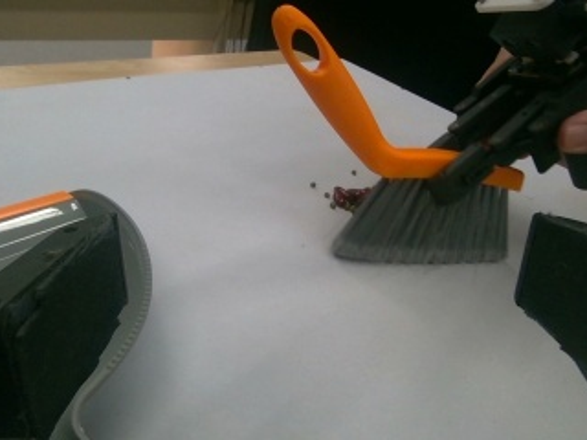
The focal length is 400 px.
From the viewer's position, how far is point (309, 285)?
242mm

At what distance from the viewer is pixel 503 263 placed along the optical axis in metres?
0.31

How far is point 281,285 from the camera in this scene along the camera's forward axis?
236 mm

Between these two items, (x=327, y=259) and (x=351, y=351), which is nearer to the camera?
(x=351, y=351)

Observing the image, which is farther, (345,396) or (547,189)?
(547,189)

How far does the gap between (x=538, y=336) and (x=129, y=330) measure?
0.24 m

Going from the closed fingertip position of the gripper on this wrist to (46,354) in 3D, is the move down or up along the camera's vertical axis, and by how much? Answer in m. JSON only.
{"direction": "down", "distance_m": 0.019}

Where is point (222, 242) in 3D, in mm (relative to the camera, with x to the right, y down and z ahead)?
(-45, 15, 253)

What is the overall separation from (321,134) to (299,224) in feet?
0.55

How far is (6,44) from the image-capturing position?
1.22 meters

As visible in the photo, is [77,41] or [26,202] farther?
[77,41]

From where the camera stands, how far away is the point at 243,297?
0.727ft

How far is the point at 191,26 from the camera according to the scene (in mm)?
1601

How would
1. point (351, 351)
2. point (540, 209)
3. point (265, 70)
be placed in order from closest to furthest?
point (351, 351)
point (540, 209)
point (265, 70)

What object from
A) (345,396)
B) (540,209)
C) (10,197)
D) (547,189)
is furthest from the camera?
(547,189)

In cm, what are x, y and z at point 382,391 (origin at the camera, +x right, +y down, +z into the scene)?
(4.3, 8.4, 19.7)

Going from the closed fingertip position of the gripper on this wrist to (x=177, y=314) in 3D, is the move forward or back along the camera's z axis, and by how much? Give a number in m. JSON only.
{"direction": "forward", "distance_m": 0.090}

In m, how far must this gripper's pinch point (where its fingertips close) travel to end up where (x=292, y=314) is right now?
0.12

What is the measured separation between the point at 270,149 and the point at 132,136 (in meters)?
0.12

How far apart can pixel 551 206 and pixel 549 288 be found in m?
0.40

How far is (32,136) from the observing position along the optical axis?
29.3 centimetres

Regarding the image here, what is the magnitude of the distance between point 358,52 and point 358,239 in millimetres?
992

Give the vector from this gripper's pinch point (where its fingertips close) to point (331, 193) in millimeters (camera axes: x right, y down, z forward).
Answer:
(25, -24, 222)

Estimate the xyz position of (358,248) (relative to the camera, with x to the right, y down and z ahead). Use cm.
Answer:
(4.3, 1.9, 26.9)

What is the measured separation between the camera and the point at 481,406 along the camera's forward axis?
0.669ft

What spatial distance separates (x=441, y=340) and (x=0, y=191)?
0.917 feet

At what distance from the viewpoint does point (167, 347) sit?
0.19 metres
